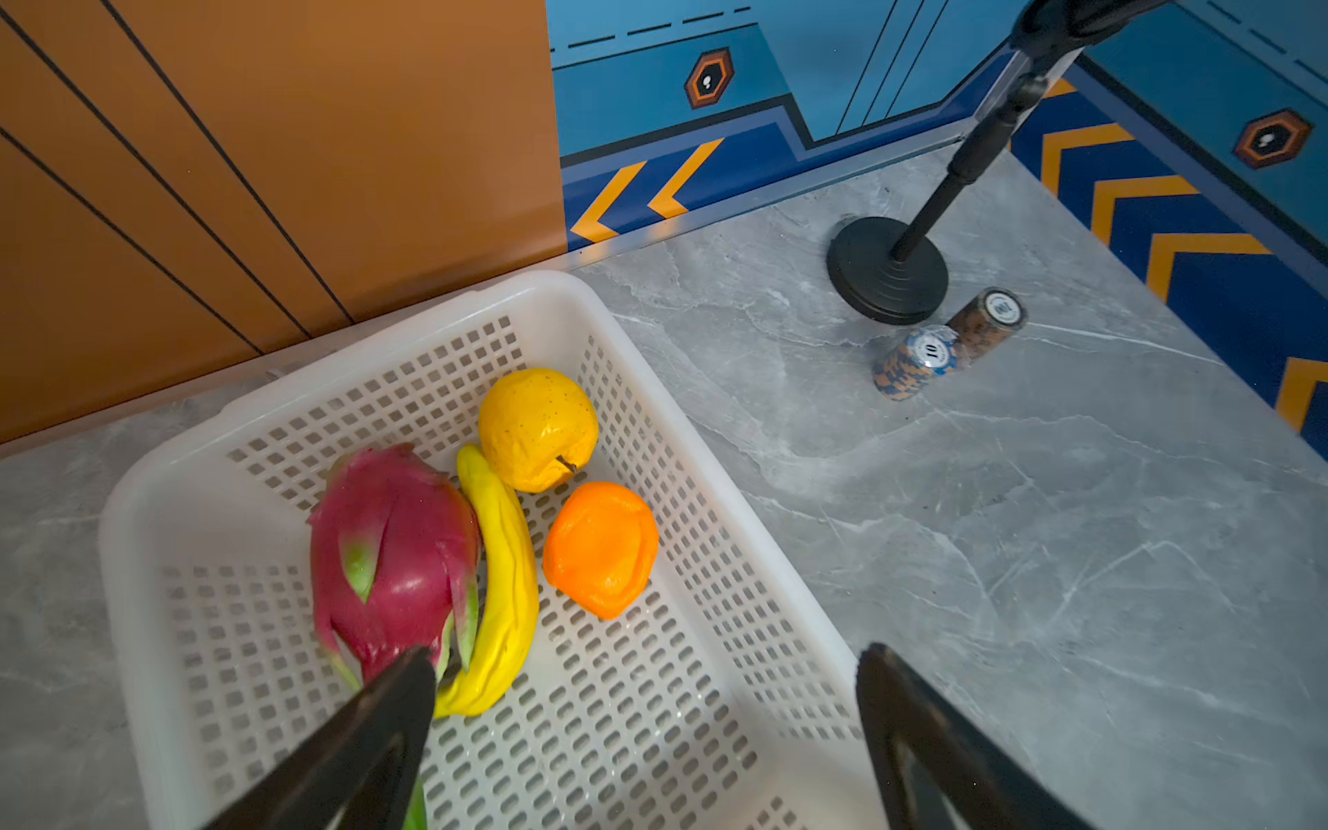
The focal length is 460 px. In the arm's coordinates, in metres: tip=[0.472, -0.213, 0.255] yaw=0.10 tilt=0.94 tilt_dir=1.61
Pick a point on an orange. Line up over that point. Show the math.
Orange: pixel (600, 548)
Spot straight below the gripper: (612, 668)
Error right in the picture ≈ -0.010 m
Error up in the picture ≈ 0.058 m
Picture right, in the arm's axes = (cos(yaw), sin(yaw)) = (cos(0.10), sin(0.10)) = (0.995, 0.100)
Picture up, in the arm's axes = (-sin(yaw), cos(yaw)) = (-0.100, 0.995)
Move = error right × picture right + error up × picture up = -0.010 × (0.995, 0.100) + 0.058 × (-0.100, 0.995) = (-0.016, 0.057) m
New position = tip + move = (0.472, -0.213) + (-0.016, 0.057) = (0.456, -0.156) m
Distance to move = √((-0.016)² + 0.057²) = 0.059 m
Lined up already (within 0.02 m)? 0.059 ≥ 0.02, so no
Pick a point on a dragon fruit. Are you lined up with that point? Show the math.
Dragon fruit: pixel (395, 548)
Spot straight below the gripper: (612, 668)
Error right in the picture ≈ -0.114 m
Error up in the picture ≈ 0.053 m
Picture right, in the arm's axes = (cos(yaw), sin(yaw)) = (cos(0.10), sin(0.10)) = (0.995, 0.100)
Picture up, in the arm's axes = (-sin(yaw), cos(yaw)) = (-0.100, 0.995)
Move = error right × picture right + error up × picture up = -0.114 × (0.995, 0.100) + 0.053 × (-0.100, 0.995) = (-0.119, 0.041) m
New position = tip + move = (0.472, -0.213) + (-0.119, 0.041) = (0.353, -0.172) m
Distance to move = √((-0.119)² + 0.041²) = 0.126 m
Lined up (within 0.02 m)? 0.126 ≥ 0.02, so no
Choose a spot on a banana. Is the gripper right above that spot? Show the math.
Banana: pixel (506, 589)
Spot straight below the gripper: (612, 668)
Error right in the picture ≈ -0.065 m
Error up in the picture ≈ 0.040 m
Picture right, in the arm's axes = (cos(yaw), sin(yaw)) = (cos(0.10), sin(0.10)) = (0.995, 0.100)
Picture up, in the arm's axes = (-sin(yaw), cos(yaw)) = (-0.100, 0.995)
Move = error right × picture right + error up × picture up = -0.065 × (0.995, 0.100) + 0.040 × (-0.100, 0.995) = (-0.069, 0.033) m
New position = tip + move = (0.472, -0.213) + (-0.069, 0.033) = (0.403, -0.180) m
Distance to move = √((-0.069)² + 0.033²) = 0.076 m
Lined up (within 0.02 m)? 0.076 ≥ 0.02, so no
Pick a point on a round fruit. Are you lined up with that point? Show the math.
Round fruit: pixel (534, 427)
Spot straight below the gripper: (612, 668)
Error right in the picture ≈ -0.052 m
Error up in the picture ≈ 0.121 m
Picture right, in the arm's axes = (cos(yaw), sin(yaw)) = (cos(0.10), sin(0.10)) = (0.995, 0.100)
Picture up, in the arm's axes = (-sin(yaw), cos(yaw)) = (-0.100, 0.995)
Move = error right × picture right + error up × picture up = -0.052 × (0.995, 0.100) + 0.121 × (-0.100, 0.995) = (-0.064, 0.115) m
New position = tip + move = (0.472, -0.213) + (-0.064, 0.115) = (0.408, -0.098) m
Distance to move = √((-0.064)² + 0.115²) = 0.132 m
Lined up (within 0.02 m)? 0.132 ≥ 0.02, so no
